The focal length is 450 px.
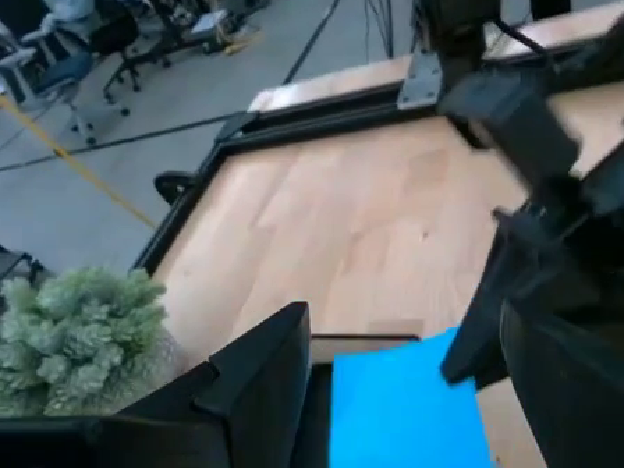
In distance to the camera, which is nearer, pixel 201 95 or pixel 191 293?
pixel 191 293

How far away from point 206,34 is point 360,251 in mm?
4323

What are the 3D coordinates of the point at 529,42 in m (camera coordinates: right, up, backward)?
(0.248, 0.219, -0.490)

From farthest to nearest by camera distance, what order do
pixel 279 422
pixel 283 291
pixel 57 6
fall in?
pixel 57 6 > pixel 283 291 > pixel 279 422

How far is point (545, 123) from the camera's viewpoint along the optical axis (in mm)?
138

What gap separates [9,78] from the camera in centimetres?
362.1

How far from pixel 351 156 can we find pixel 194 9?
15.443 ft

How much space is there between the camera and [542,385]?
8.1 centimetres

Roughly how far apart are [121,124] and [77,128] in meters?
0.617

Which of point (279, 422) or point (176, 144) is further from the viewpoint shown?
point (176, 144)

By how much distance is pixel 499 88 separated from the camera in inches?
5.55

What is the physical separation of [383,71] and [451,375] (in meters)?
0.555

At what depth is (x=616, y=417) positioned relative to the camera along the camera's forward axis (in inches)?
2.38

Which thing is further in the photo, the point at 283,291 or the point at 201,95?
the point at 201,95

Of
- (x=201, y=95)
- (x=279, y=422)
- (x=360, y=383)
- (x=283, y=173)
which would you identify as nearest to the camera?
(x=279, y=422)

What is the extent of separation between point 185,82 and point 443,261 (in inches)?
155.67

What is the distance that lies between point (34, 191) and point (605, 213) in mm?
4170

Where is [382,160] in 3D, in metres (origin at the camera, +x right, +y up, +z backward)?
(0.082, 0.085, -0.519)

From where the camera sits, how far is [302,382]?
97 mm

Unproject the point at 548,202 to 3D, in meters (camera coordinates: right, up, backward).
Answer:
(0.090, 0.012, -0.164)

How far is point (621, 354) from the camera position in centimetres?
6.9

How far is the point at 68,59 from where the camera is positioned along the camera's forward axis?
13.137 ft

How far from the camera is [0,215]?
3615mm
